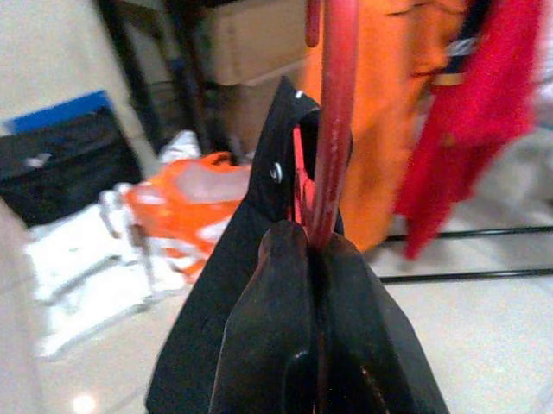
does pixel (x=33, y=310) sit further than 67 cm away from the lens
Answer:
Yes
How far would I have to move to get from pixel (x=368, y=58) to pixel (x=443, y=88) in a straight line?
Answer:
approx 20.9 cm
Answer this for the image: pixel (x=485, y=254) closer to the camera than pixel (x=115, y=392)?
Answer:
No
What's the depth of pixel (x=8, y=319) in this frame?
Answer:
90.6 cm, roughly.
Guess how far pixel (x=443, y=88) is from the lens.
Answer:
Somewhere near 58.9 cm.
